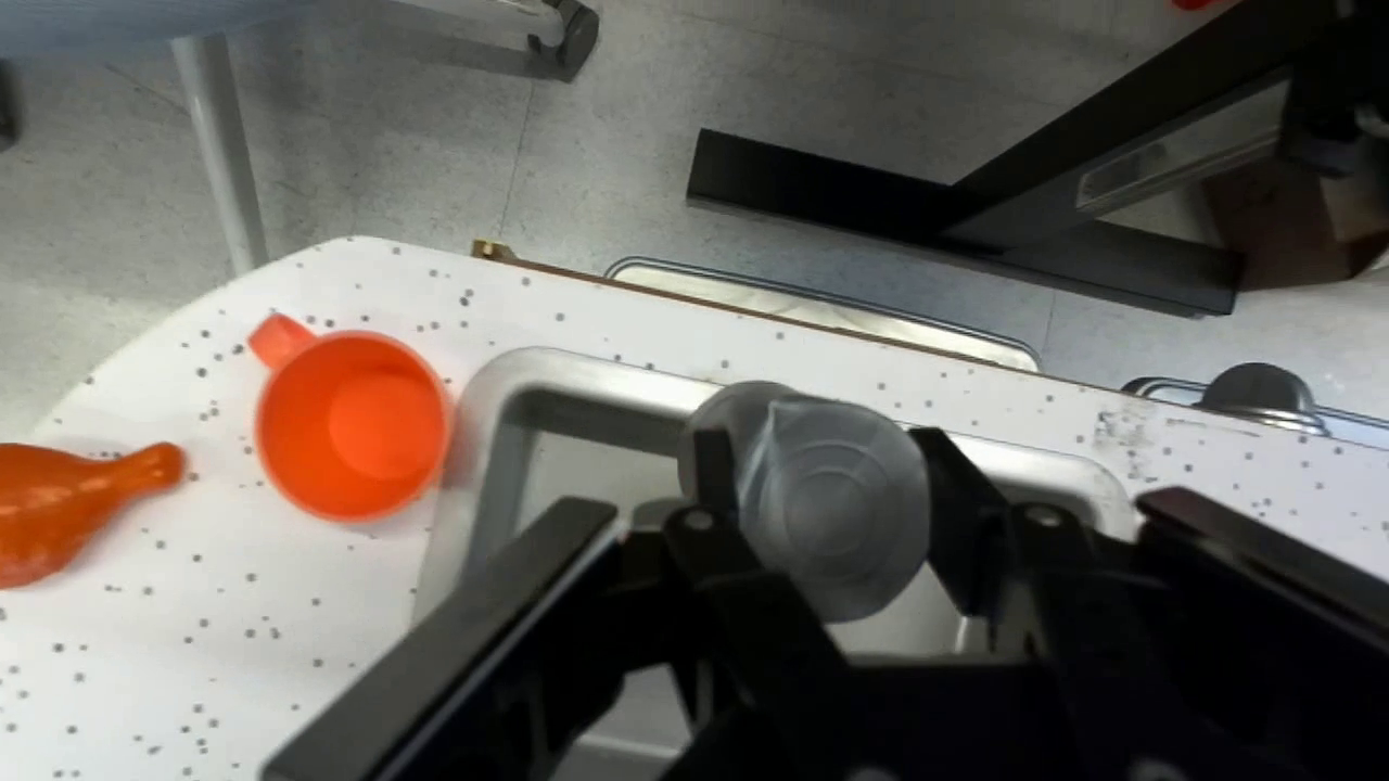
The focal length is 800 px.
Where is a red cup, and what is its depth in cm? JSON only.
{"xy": [354, 399], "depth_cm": 26.6}
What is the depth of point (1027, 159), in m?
0.658
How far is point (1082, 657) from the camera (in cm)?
8.3
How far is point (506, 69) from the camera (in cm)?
83.4
